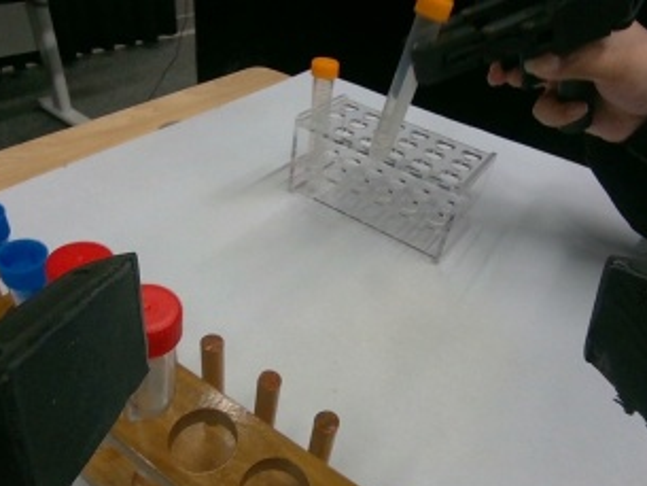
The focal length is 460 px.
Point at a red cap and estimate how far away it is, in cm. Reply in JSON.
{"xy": [162, 302], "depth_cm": 13.7}
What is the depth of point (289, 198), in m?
0.423
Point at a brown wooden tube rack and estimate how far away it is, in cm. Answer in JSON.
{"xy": [202, 457], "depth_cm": 16.1}
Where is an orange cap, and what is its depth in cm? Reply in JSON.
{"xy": [323, 66], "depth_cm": 35.6}
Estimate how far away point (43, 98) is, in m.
1.762
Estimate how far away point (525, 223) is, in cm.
43.9
